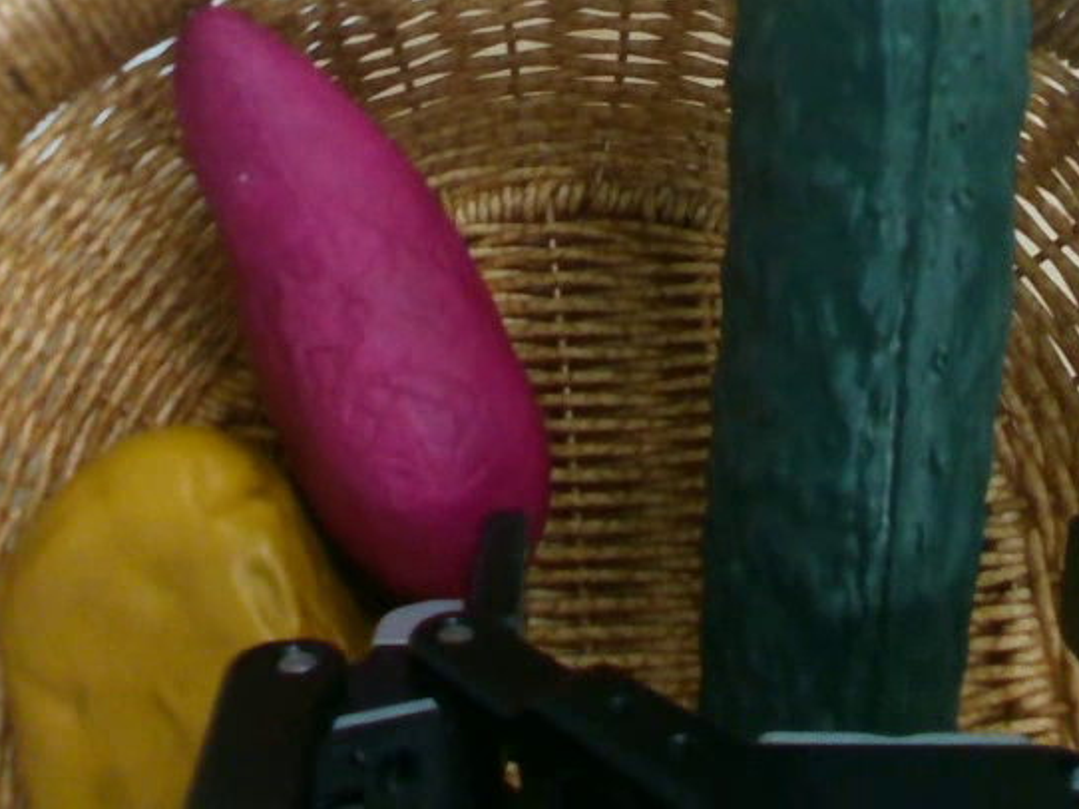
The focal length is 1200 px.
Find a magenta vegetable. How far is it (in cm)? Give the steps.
Location: (403, 405)
Opposite edges: (248, 338), (465, 243)
Size in the image = √((465 - 248)² + (338 - 243)²) = 237 px
Actual size ≈ 4.2 cm
Depth = focal length × actual size / size in the image = 1200 × 4.2 / 237 = 21.3 cm
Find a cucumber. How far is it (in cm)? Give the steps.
Location: (880, 50)
Opposite edges: (723, 286), (1011, 300)
Size in the image = √((1011 - 723)² + (300 - 286)²) = 288 px
Actual size ≈ 3.9 cm
Depth = focal length × actual size / size in the image = 1200 × 3.9 / 288 = 16.2 cm
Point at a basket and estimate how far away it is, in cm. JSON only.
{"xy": [528, 10], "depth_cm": 23.6}
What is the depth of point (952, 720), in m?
0.165
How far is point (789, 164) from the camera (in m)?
0.160
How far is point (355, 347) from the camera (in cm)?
20.6
